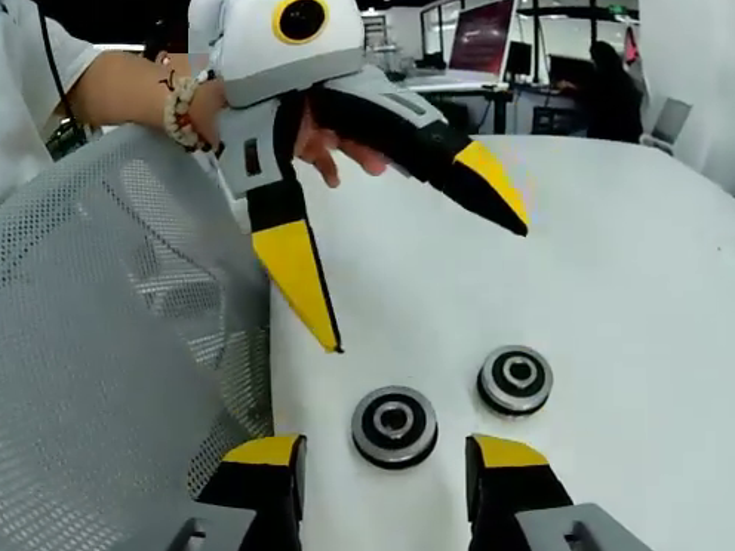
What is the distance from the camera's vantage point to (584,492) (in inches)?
4.02

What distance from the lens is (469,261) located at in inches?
10.18

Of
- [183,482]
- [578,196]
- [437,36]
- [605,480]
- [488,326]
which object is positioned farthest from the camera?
[437,36]

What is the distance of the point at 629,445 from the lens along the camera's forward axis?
4.44 inches

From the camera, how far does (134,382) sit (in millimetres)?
135

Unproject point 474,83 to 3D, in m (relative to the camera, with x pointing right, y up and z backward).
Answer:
(0.224, 0.417, -0.555)

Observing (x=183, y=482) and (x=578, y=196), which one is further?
(x=578, y=196)

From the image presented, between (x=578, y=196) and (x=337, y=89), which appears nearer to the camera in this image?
(x=337, y=89)

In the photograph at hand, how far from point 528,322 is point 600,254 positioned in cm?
13.9

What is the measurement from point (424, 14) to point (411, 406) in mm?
5603

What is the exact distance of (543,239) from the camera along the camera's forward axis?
0.276 meters

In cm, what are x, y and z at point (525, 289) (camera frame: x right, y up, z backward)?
(12.4, -1.1, -22.4)

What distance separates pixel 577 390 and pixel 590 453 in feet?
0.142

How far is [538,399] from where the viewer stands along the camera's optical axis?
5.52 inches

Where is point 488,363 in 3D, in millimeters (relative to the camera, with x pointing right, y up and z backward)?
(66, -49, -159)

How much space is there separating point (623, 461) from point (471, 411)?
101 millimetres

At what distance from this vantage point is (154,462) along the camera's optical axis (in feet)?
0.372

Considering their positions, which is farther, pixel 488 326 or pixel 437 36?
pixel 437 36

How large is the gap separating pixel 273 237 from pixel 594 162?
0.639 metres

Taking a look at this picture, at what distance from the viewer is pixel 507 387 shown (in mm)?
146

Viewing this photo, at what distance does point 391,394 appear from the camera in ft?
0.500

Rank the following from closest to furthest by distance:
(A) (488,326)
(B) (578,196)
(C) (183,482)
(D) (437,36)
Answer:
(C) (183,482) → (A) (488,326) → (B) (578,196) → (D) (437,36)

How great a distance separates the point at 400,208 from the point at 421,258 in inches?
3.90
